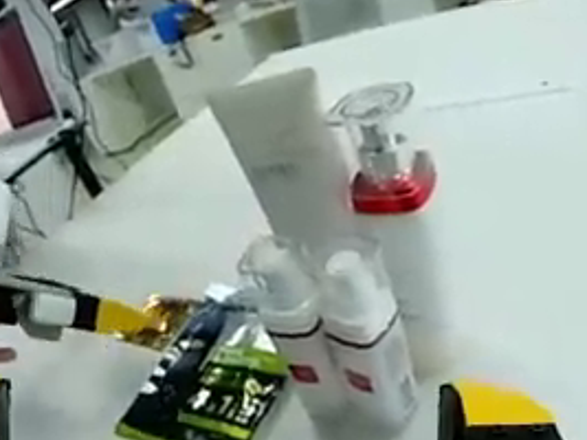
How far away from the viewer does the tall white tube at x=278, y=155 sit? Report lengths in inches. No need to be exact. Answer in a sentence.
The depth of the tall white tube at x=278, y=155 is 9 in.
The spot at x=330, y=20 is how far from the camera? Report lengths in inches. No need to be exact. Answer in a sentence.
From where the picture was taken, the spot at x=330, y=20 is about 74 in away.
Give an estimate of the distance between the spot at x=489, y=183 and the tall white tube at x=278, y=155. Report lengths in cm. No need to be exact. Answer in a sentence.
The straight-line distance between the spot at x=489, y=183 and the tall white tube at x=278, y=155 is 26 cm.
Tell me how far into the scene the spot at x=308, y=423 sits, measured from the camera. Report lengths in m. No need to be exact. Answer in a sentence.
The spot at x=308, y=423 has a depth from the camera of 0.26 m.
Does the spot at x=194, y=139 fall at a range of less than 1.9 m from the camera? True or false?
true
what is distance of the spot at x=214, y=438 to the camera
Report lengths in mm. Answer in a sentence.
In this image, the depth of the spot at x=214, y=438 is roughly 269 mm.
